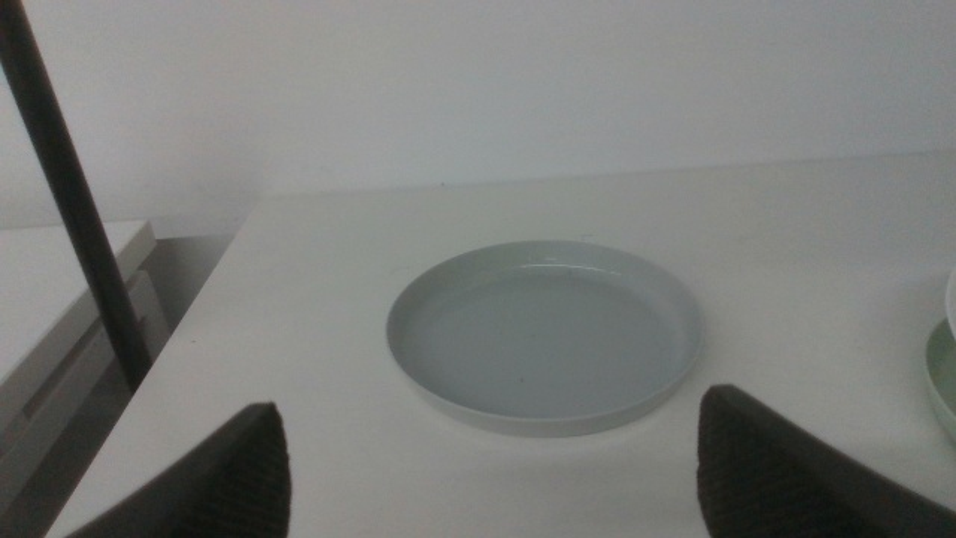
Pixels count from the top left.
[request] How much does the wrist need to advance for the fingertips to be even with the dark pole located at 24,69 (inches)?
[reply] 11.1
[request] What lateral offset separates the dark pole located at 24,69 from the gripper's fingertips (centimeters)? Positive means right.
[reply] -24.7
